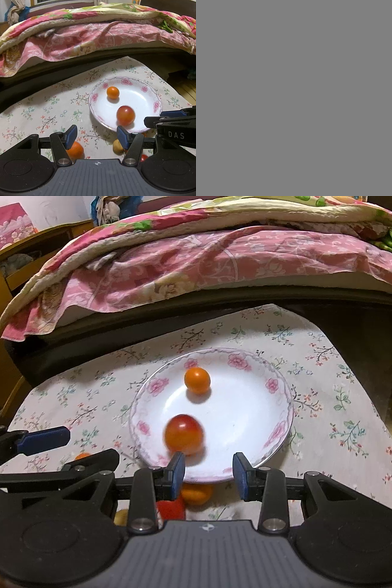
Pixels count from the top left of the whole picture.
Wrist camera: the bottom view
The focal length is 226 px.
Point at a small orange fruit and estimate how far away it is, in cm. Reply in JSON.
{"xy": [197, 380], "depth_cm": 27.7}
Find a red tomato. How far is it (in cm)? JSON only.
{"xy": [184, 434], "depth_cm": 22.1}
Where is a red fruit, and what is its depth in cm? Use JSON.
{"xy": [172, 510], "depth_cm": 19.2}
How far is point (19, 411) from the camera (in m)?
0.340
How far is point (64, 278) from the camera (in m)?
0.298
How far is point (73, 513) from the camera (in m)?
0.053
